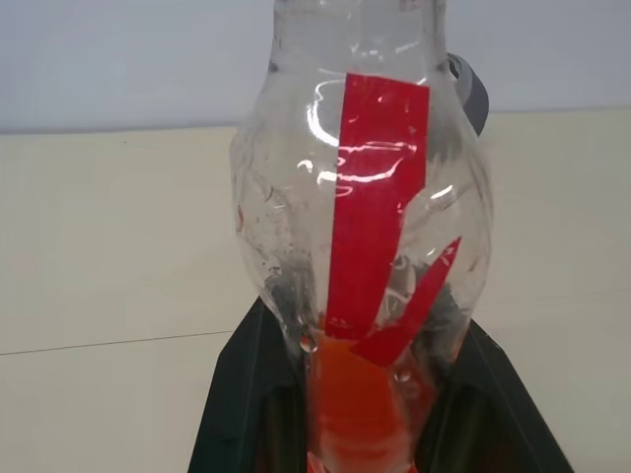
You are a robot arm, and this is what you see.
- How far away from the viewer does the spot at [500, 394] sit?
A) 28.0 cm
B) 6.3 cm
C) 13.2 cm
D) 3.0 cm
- B
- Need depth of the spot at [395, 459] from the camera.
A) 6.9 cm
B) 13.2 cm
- A
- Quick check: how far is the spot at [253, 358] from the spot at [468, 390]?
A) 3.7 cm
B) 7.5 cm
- A
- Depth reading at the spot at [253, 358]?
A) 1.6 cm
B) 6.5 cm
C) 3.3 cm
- B
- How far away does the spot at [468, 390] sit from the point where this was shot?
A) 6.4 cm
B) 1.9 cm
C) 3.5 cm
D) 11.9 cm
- A
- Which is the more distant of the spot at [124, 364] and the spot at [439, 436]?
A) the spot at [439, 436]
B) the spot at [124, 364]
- B
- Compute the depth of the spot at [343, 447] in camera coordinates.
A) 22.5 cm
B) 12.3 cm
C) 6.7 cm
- C
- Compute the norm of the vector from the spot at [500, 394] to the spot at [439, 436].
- 1.4 cm
